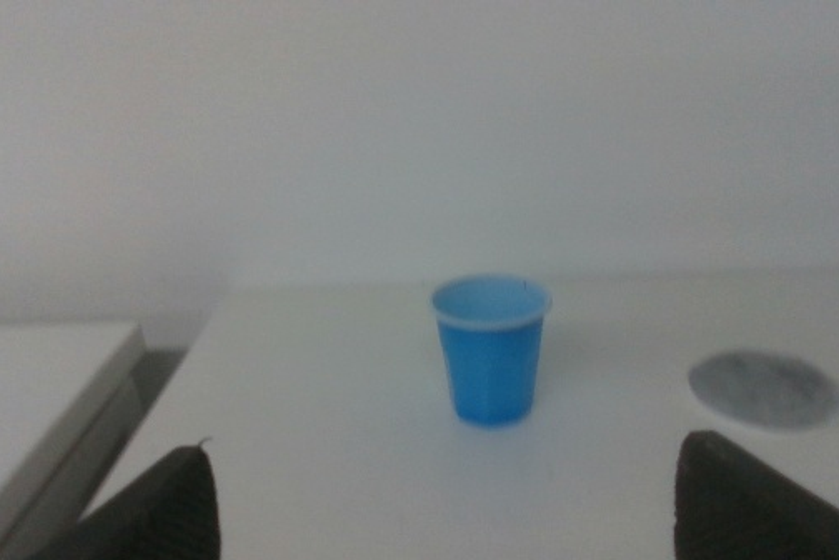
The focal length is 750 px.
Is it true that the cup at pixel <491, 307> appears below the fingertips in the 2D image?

no

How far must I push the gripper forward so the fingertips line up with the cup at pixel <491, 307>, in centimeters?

32.5

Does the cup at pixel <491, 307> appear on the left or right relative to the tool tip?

right

